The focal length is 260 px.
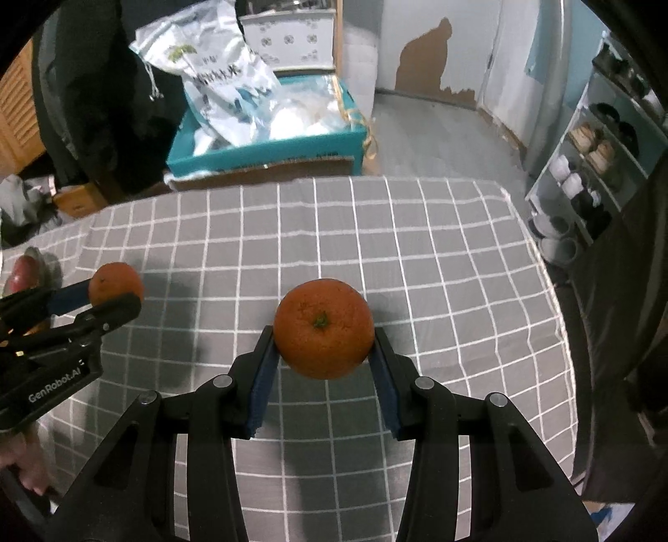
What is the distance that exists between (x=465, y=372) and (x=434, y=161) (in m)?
0.95

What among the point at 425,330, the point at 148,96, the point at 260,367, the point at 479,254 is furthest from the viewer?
the point at 148,96

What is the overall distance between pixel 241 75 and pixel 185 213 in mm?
357

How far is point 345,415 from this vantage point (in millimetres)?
184

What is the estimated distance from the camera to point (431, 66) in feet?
3.38

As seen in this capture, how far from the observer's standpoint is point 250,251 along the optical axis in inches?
10.01

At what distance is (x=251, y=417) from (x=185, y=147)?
51.3 centimetres

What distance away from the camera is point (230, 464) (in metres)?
0.04

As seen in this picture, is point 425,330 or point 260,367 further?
point 425,330

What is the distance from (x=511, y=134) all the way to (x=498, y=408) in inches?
65.99

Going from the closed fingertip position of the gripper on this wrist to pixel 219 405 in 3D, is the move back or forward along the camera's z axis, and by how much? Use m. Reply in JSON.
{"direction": "back", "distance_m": 0.066}

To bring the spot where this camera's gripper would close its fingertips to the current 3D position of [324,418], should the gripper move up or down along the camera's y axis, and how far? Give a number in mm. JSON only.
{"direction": "down", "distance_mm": 83}

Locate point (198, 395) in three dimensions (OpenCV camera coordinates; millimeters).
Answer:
(-38, 38, 65)

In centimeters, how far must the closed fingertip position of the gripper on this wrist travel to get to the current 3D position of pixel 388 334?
10.7

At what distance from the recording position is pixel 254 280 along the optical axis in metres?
0.24

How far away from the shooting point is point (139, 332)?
0.689ft

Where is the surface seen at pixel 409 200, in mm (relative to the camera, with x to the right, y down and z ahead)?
(96, -77, 268)

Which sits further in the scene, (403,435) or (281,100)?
(281,100)

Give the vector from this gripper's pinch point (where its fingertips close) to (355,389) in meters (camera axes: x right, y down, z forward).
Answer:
(0.026, 0.062, 0.066)

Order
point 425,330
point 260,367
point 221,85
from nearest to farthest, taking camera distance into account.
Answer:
point 260,367, point 425,330, point 221,85

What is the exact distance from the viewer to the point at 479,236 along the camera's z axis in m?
0.25

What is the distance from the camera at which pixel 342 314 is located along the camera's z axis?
95 millimetres

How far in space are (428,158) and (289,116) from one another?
735 mm

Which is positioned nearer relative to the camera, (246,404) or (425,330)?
(246,404)

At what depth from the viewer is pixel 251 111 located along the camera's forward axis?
39.1 centimetres

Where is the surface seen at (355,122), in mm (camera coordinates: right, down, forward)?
(52, -237, 365)

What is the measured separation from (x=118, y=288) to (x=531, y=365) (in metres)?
0.35
